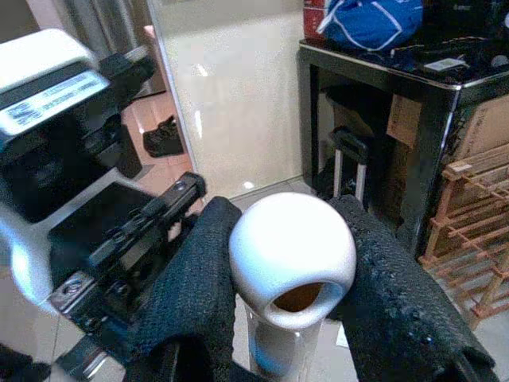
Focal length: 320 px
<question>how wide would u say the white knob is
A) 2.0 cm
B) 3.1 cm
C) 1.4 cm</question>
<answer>B</answer>
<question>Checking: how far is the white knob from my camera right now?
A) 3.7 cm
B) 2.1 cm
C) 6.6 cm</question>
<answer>C</answer>
